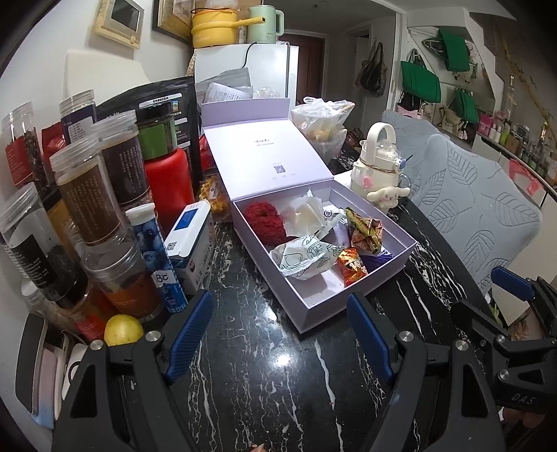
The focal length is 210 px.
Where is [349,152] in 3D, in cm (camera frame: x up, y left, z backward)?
(32.3, -28.0, -75.2)

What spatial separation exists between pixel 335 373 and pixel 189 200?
322mm

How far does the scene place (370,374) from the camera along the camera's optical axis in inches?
7.64

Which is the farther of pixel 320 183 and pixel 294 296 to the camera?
pixel 320 183

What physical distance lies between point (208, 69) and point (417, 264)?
1.102 metres

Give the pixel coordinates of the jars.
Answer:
(87, 205)

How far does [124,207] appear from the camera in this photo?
20.1 cm

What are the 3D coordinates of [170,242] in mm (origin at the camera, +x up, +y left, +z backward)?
(-9, 132, -241)

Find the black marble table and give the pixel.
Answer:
(265, 376)

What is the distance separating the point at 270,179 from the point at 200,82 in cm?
43.8

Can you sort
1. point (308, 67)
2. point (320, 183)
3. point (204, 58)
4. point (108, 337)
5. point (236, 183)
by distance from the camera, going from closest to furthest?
point (108, 337) < point (236, 183) < point (320, 183) < point (204, 58) < point (308, 67)

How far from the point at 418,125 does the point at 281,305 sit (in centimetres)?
96.3

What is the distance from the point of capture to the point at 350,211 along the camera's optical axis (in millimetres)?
340

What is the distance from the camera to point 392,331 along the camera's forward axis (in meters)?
0.075

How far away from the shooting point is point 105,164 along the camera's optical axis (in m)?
0.155

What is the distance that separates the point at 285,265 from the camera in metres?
0.243

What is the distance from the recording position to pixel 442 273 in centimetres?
30.9

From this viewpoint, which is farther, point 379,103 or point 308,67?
point 308,67

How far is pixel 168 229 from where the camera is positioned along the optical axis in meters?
0.296
